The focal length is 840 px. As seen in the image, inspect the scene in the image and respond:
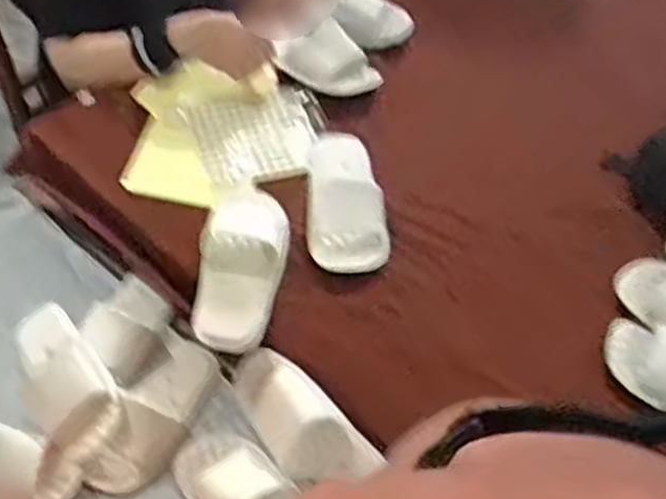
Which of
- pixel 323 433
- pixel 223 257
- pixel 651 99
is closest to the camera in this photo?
pixel 323 433

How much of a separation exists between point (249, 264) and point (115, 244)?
217 millimetres

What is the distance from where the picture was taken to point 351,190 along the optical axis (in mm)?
1129

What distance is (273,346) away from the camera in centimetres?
99.9

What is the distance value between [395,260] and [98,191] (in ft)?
1.330

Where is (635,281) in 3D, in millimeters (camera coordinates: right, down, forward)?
(353, 43, 1068)

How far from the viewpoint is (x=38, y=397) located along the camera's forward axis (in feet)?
3.186

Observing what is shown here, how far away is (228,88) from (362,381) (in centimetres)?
49.4

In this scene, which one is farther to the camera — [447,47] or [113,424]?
[447,47]

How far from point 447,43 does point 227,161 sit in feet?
1.541

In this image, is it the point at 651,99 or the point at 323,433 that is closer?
the point at 323,433

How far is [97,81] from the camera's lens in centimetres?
120.9

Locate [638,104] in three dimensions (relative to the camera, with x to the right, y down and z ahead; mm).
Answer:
(471, -224, 1440)

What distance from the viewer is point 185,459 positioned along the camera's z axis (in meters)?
0.962

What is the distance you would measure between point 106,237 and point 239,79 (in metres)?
0.308

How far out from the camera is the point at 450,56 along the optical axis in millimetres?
1436

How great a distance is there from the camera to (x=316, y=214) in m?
1.108

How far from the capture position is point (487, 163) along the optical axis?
4.132 feet

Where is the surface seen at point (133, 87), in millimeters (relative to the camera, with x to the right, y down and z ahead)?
(-292, -233, 1202)

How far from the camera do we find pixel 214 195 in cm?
111.0

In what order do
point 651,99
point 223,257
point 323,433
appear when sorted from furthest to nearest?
1. point 651,99
2. point 223,257
3. point 323,433

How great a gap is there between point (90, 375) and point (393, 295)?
0.379 m
